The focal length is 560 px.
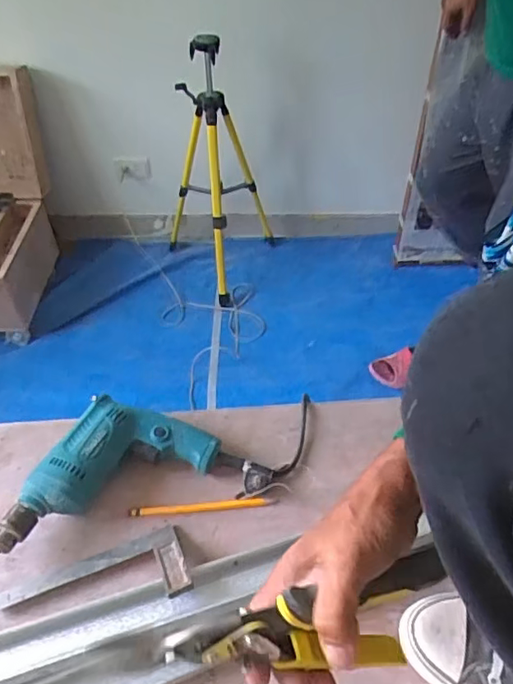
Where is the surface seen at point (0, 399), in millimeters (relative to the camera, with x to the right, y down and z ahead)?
(-735, 165, 1584)

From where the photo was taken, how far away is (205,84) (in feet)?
5.15

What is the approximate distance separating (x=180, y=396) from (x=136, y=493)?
99.9cm

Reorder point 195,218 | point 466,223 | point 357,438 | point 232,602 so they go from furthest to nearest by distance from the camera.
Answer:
point 195,218 > point 466,223 > point 357,438 > point 232,602

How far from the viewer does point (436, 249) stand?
185.1 cm

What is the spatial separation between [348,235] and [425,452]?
1855 millimetres

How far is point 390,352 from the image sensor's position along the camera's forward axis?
1.65 m

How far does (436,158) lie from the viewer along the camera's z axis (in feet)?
4.27

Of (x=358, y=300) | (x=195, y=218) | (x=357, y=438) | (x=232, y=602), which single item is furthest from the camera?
(x=195, y=218)

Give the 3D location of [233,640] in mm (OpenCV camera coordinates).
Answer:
(-15, 196, 371)

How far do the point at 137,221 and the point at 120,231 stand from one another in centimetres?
7.5

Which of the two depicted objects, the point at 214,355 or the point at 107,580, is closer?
the point at 107,580

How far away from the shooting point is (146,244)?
2071mm

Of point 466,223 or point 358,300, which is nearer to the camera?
point 466,223

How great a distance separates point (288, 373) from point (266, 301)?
1.001 ft

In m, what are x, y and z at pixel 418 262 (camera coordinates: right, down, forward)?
(0.529, -0.261, 1.866)

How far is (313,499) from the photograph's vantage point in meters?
0.65

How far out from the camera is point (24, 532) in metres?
0.59

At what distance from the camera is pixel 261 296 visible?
6.077 feet

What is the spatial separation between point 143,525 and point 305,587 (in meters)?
0.31

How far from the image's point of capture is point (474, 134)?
1270mm

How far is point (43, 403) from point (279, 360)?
0.71m

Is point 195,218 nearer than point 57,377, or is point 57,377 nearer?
point 57,377
